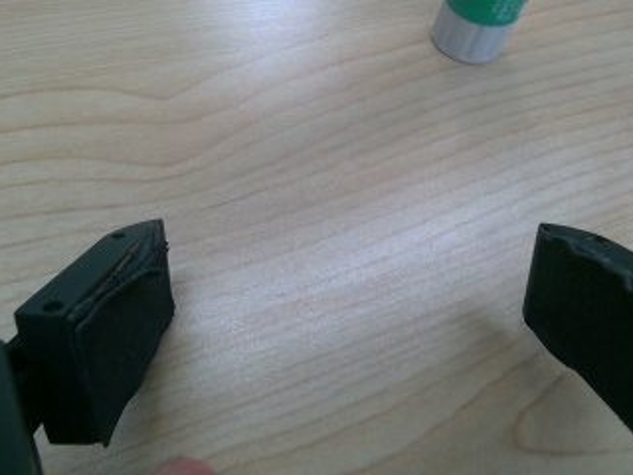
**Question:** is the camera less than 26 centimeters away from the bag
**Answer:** Not in this picture.

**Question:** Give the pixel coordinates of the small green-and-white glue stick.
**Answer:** 477,24

